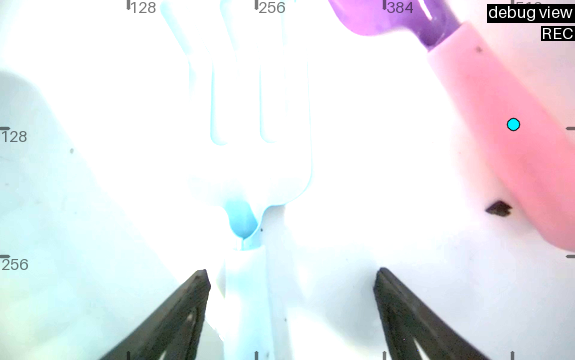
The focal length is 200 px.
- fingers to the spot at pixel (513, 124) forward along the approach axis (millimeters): 28
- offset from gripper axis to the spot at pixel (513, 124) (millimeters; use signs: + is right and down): 101, -66
